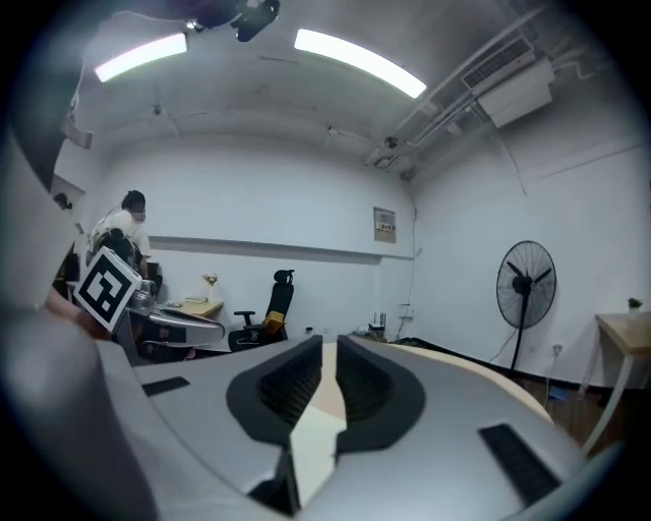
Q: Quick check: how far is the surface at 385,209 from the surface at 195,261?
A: Around 2782 millimetres.
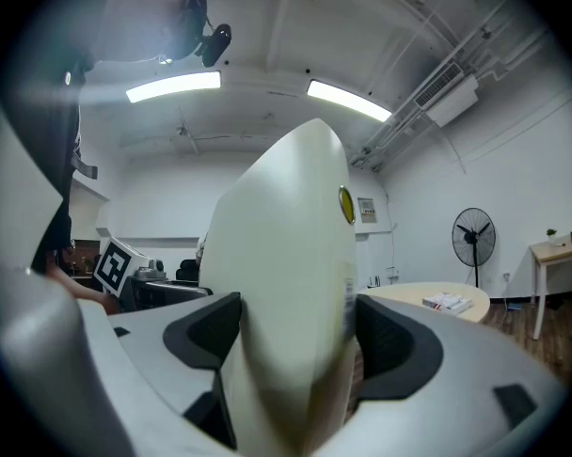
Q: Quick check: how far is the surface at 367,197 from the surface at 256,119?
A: Around 2668 millimetres.
